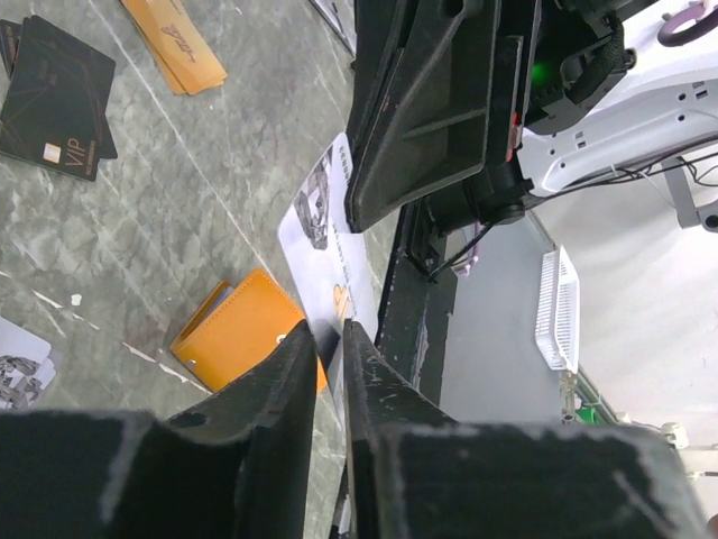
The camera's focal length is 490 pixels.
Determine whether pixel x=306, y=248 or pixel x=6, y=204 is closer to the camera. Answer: pixel x=306, y=248
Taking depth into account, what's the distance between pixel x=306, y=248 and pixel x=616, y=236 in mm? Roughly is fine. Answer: 1332 mm
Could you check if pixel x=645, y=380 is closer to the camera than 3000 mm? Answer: yes
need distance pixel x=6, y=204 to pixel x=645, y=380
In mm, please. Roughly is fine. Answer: 2187 mm
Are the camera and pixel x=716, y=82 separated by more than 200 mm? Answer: yes
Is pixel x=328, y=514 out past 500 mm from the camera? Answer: no
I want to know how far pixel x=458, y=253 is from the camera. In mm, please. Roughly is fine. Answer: 632 mm
